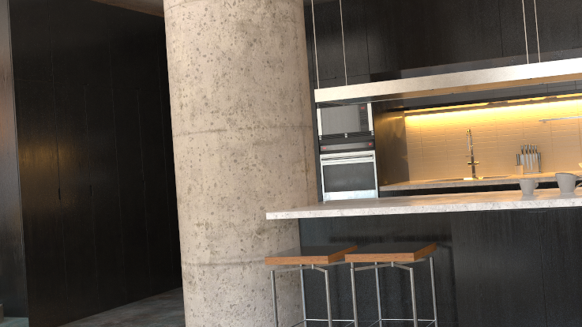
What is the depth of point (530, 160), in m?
7.777
